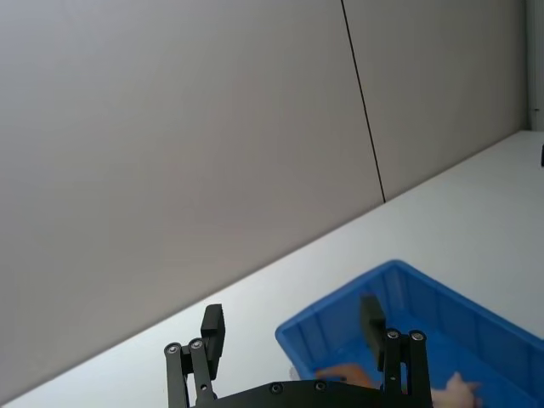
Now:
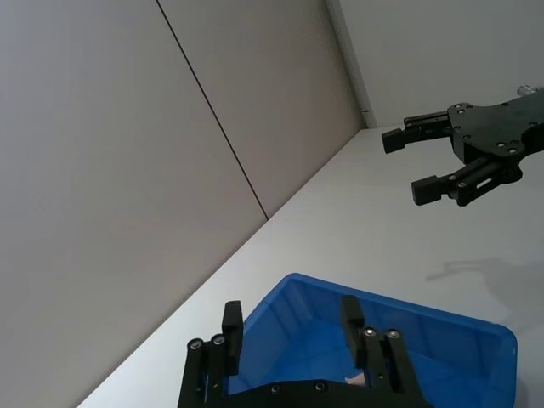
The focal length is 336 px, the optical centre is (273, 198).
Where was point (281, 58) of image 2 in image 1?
[447, 35]
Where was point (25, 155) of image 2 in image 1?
[194, 96]
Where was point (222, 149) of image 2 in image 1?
[358, 122]
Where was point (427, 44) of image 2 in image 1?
out of view
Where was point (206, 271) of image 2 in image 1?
[313, 233]
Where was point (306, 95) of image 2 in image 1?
[464, 80]
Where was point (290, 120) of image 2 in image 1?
[437, 105]
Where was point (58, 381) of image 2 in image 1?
[179, 282]
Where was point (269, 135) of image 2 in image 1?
[410, 117]
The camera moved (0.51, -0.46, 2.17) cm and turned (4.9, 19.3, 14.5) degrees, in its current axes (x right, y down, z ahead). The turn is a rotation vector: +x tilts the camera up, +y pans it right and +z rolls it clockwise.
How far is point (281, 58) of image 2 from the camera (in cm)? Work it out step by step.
Same point in image 1: (447, 35)
Lens distortion: small
Without the rotation = (447, 35) rotated by (-4.9, -19.3, -14.5) degrees = (282, 61)
Parallax in y = 61 − 58 = 3 px, too small to triangulate
Depth by eye ≈ 71.4 cm
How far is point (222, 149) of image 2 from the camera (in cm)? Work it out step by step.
Same point in image 1: (358, 122)
Lens distortion: small
Without the rotation = (358, 122) rotated by (-4.9, -19.3, -14.5) degrees = (226, 149)
Parallax in x = 226 − 222 = 4 px, too small to triangulate
Depth by eye ≈ 62.2 cm
